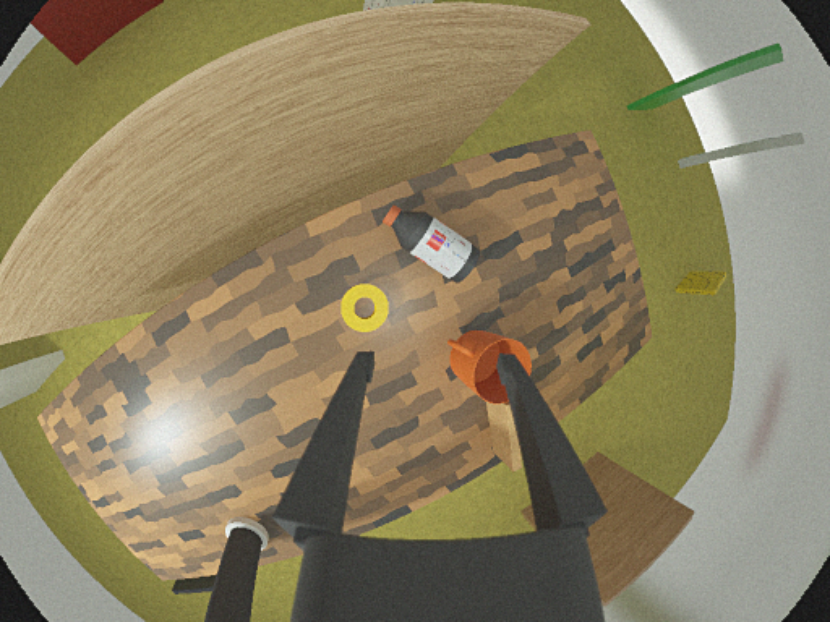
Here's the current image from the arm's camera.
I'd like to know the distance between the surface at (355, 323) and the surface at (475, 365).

0.179 m.

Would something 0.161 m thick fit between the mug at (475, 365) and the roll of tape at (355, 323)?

Nope.

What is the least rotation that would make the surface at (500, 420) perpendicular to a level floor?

1 degree.

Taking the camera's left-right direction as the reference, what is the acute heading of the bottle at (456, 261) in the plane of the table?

32 degrees.

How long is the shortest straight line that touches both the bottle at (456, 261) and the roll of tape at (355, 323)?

0.067 m.

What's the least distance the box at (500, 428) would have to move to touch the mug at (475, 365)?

0.018 m.

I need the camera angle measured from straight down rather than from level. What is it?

15 degrees.

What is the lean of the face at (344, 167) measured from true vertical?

0 degrees.

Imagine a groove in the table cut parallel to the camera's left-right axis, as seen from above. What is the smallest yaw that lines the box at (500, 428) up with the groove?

77 degrees.

